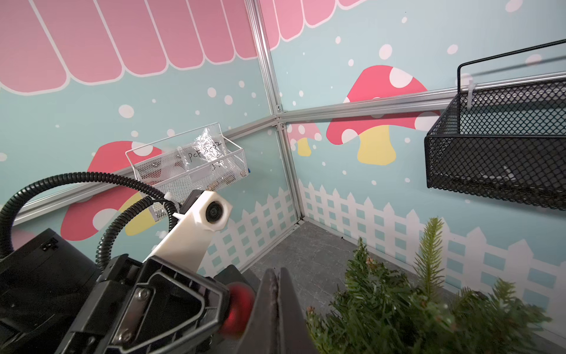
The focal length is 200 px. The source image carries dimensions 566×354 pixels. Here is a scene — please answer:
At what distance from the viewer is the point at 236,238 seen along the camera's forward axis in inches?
29.78

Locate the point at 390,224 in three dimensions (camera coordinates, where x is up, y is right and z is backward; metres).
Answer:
(-0.143, 0.333, -0.587)

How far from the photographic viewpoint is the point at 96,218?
0.499 m

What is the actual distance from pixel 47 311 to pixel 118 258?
55mm

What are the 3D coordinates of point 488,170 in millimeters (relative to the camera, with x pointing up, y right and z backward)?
(3, 252, -238)

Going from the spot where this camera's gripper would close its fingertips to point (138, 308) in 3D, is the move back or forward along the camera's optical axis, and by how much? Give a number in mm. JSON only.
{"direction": "forward", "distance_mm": 34}

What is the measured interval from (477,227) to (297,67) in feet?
1.988

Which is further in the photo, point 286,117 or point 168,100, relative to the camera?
point 286,117

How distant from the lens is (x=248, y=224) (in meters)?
0.781

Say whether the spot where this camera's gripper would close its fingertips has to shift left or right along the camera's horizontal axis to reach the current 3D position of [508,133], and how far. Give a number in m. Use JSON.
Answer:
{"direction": "right", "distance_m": 0.364}

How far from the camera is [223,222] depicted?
20.8 cm

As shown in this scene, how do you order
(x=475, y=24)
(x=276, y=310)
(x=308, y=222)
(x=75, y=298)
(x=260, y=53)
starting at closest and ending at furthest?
1. (x=276, y=310)
2. (x=75, y=298)
3. (x=475, y=24)
4. (x=260, y=53)
5. (x=308, y=222)

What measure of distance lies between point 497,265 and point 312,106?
574mm

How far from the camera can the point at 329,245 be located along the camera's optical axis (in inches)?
28.38

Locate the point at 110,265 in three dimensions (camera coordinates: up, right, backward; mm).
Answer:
(-64, -123, -145)

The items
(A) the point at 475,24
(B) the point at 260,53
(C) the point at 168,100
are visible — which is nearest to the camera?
(A) the point at 475,24

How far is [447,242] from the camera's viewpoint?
47.8cm

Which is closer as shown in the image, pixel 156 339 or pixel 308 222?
pixel 156 339

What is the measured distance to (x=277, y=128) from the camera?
796 millimetres

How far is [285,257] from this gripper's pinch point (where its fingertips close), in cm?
65.6

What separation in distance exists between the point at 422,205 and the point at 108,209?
802 millimetres

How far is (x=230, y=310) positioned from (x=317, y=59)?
616 millimetres

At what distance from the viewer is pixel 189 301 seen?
82 millimetres

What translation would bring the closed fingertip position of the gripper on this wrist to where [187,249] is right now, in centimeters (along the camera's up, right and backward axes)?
(-1.7, -8.7, -9.2)

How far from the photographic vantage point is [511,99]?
29.2 centimetres

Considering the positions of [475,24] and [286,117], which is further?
[286,117]

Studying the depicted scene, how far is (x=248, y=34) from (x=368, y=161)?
559 millimetres
